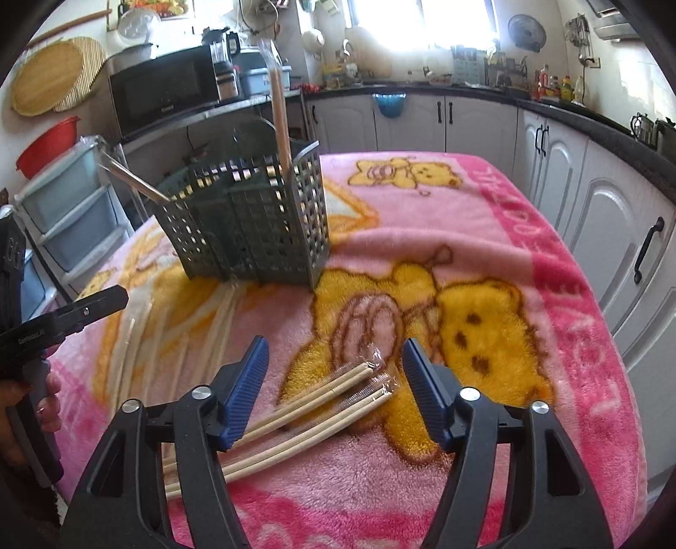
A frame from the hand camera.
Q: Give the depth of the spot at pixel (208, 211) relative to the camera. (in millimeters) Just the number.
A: 213
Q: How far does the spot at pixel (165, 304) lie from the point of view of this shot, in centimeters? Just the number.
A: 25.9
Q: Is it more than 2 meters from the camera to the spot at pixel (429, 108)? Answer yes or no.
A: no
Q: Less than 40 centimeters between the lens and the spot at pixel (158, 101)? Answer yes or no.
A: no
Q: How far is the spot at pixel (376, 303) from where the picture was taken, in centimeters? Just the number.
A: 22.3
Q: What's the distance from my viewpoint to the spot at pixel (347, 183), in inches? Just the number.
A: 17.1
